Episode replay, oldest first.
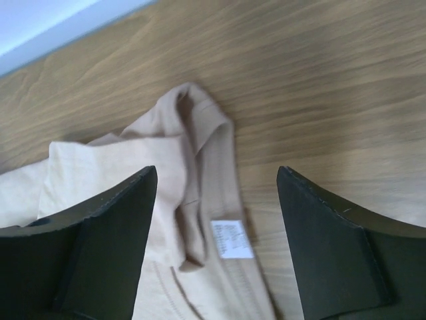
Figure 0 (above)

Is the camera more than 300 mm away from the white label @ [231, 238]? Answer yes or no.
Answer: no
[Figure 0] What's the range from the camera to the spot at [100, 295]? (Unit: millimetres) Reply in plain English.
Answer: It's about 84 mm away.
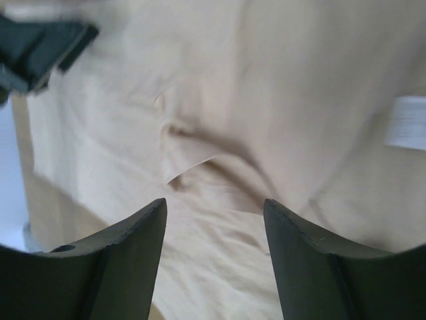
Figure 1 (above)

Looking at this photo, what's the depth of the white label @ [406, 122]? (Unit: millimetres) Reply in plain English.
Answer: Somewhere near 158 mm.
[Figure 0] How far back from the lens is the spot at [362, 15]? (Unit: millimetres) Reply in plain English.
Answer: Approximately 156 mm.
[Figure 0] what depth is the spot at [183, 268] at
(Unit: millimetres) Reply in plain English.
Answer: The depth is 207 mm.
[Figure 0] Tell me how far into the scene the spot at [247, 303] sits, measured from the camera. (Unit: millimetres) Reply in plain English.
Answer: Around 199 mm.
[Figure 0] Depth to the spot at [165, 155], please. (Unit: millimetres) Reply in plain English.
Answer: Around 201 mm.
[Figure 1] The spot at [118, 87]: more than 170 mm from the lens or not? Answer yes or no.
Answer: yes
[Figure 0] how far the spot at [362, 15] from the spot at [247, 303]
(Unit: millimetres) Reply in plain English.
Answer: My estimate is 212 mm.
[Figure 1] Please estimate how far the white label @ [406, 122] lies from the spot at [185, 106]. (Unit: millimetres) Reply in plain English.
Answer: I'd say 188 mm.
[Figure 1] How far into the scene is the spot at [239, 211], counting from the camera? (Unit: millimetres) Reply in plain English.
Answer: That's 261 mm.
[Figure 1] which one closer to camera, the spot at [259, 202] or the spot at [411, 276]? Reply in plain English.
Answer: The spot at [411, 276], by the look of it.
